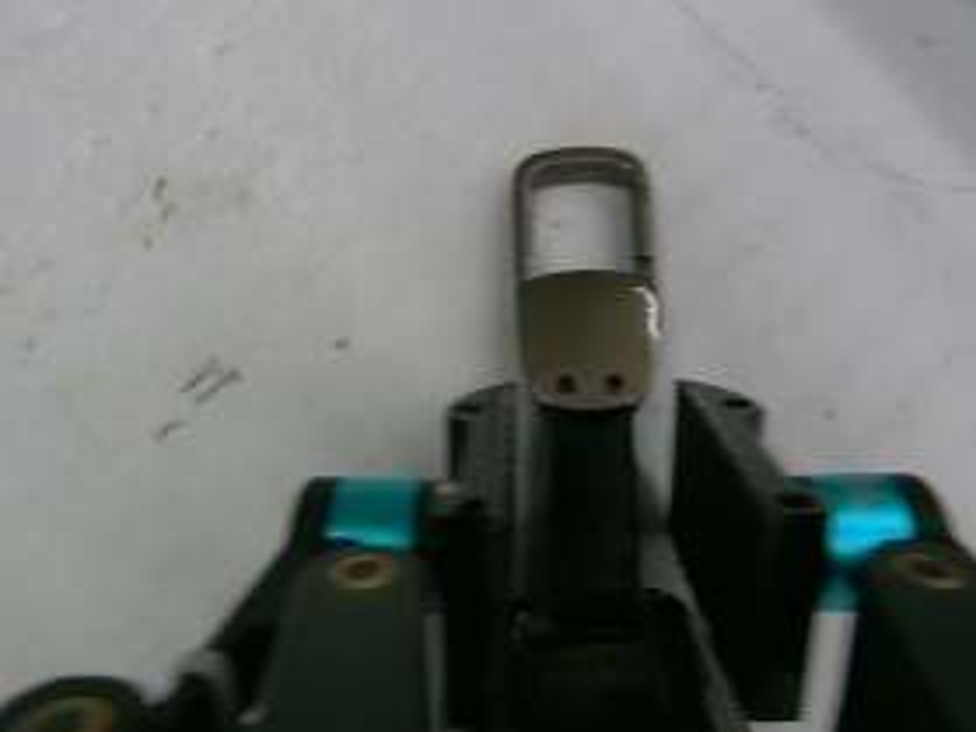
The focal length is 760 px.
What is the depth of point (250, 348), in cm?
11.8
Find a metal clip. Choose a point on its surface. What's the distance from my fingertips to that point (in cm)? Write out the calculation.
Where the fingertips would meet: at (577, 463), depth: about 11.2 cm
Metal clip: at (585, 309), depth: about 9.4 cm
Forward = object depth - fingertip depth = 9.4 - 11.2 = -1.8 cm
Right of the fingertips: about 0.0 cm
Down from the fingertips: about -2.0 cm
Straight-line distance = sqrt(forward^2 + right^2 + down^2) = sqrt((-1.8)^2 + 0.0^2 + (-2.0)^2) = 2.7 cm
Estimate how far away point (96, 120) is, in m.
0.128
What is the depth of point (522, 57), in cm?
12.8
